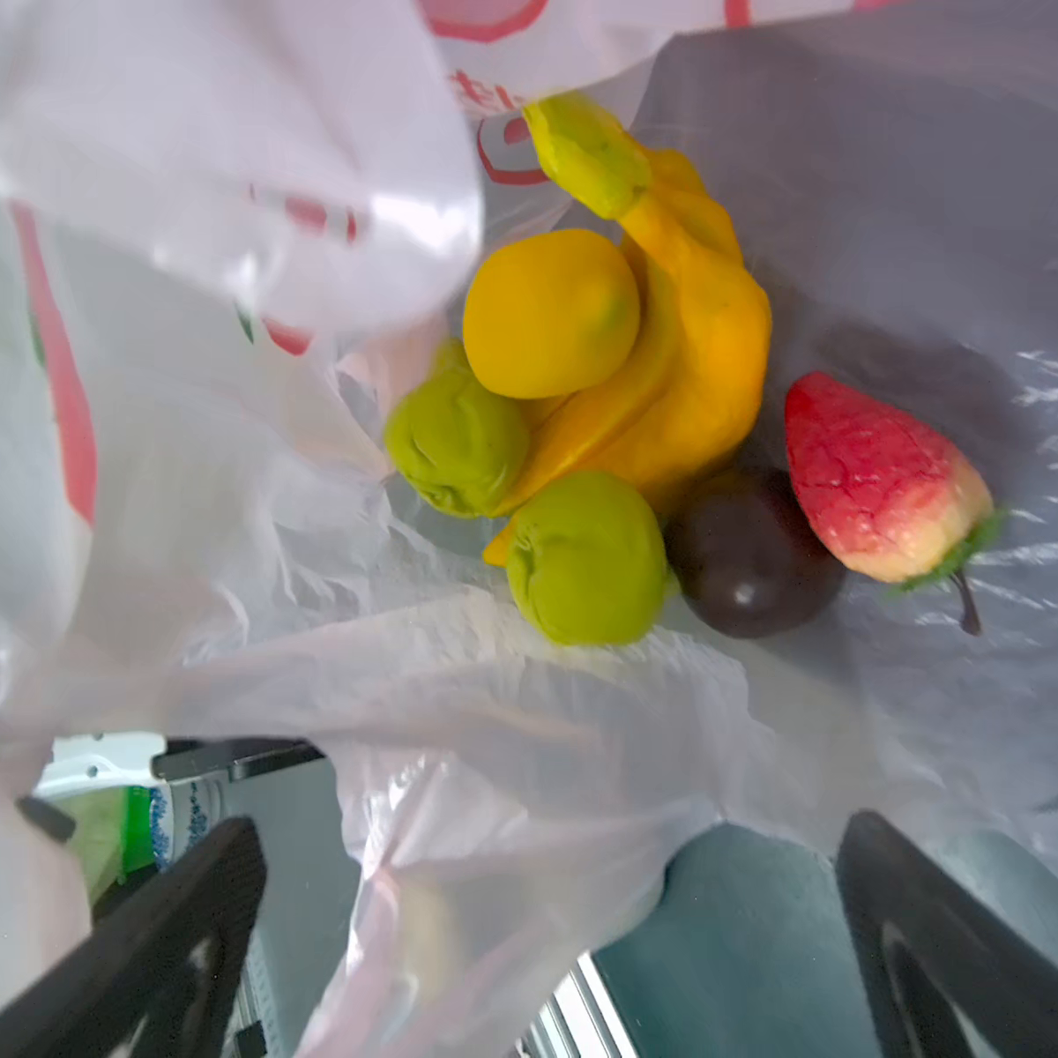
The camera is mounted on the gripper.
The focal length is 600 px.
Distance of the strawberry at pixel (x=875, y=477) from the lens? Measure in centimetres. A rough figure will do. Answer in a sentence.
The z-distance from the camera to the strawberry at pixel (x=875, y=477) is 18 centimetres.

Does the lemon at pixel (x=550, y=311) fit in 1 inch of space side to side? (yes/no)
no

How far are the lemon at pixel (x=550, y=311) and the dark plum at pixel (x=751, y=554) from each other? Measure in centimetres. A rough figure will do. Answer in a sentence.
The distance of the lemon at pixel (x=550, y=311) from the dark plum at pixel (x=751, y=554) is about 11 centimetres.

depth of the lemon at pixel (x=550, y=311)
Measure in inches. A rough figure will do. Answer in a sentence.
From the lens, the lemon at pixel (x=550, y=311) is about 9 inches away.

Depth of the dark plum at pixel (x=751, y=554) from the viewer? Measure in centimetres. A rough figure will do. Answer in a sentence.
The z-distance from the camera to the dark plum at pixel (x=751, y=554) is 21 centimetres.

